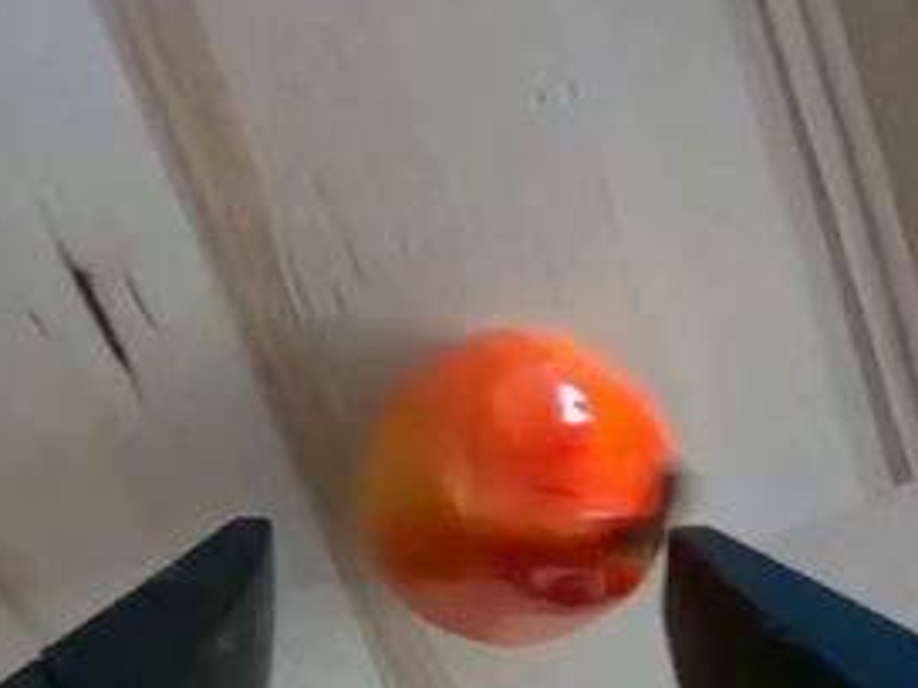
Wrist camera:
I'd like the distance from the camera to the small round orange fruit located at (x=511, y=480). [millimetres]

Estimated at 105 millimetres.

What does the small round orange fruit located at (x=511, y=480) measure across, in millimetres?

Somewhere near 32 millimetres.

